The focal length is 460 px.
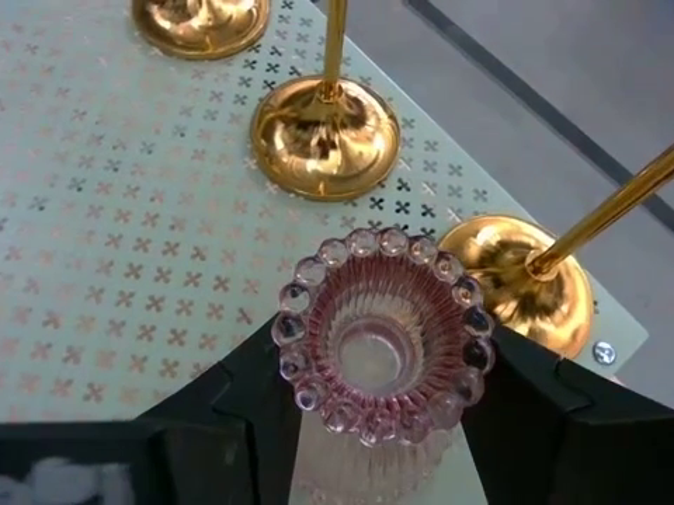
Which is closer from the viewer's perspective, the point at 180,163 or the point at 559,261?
the point at 559,261

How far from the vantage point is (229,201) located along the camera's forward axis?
0.191m

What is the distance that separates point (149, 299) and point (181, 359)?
27 millimetres

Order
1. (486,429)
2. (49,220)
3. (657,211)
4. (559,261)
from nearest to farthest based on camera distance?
(486,429), (559,261), (49,220), (657,211)

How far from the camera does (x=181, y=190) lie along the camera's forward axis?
7.52 inches

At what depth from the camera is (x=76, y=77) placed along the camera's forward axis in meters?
0.210

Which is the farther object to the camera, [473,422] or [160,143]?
[160,143]

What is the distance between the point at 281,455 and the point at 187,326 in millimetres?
101

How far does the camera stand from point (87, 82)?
210mm

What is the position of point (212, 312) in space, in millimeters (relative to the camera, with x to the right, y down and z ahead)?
(-46, 22, 170)

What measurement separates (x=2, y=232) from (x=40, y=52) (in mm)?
95

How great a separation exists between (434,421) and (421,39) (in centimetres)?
174.4

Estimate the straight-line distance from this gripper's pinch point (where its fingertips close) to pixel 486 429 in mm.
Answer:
34

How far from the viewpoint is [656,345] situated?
46.72 inches

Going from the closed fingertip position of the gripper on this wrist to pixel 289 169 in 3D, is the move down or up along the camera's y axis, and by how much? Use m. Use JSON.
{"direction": "up", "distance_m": 0.053}

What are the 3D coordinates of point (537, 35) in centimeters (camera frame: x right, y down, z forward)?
(74.0, -80.3, 166.5)

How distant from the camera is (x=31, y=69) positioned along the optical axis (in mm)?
210

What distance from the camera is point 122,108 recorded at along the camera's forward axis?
205mm

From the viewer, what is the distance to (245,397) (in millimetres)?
64

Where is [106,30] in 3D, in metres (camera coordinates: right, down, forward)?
(-0.114, -0.110, 0.224)

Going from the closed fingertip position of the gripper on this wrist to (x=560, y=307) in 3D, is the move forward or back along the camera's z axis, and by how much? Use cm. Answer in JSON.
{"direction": "forward", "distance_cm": 5.0}

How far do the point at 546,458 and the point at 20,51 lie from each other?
264 mm

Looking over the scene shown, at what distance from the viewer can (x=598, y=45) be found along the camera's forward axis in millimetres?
1671

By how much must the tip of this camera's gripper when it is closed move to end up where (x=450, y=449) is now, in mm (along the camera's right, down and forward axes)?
(26, 47, 42)

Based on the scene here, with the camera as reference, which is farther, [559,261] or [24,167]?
[24,167]

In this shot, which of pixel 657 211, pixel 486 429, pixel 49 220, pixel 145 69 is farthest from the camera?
pixel 657 211
